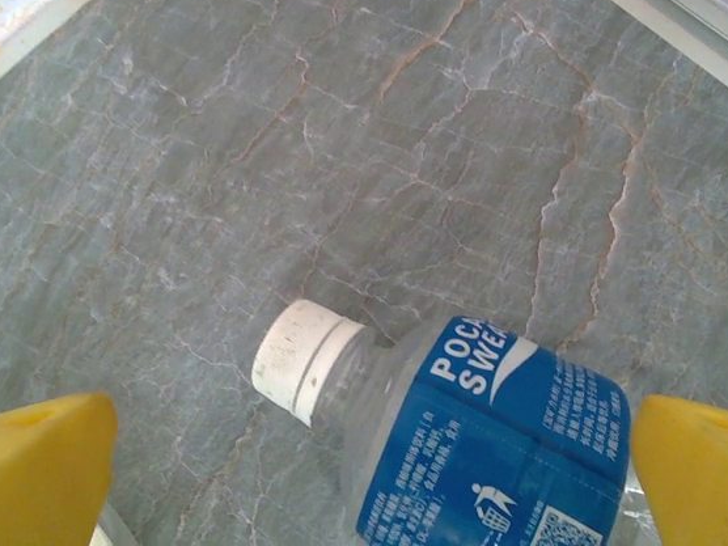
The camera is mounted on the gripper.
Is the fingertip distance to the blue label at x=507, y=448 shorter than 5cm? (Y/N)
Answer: Y
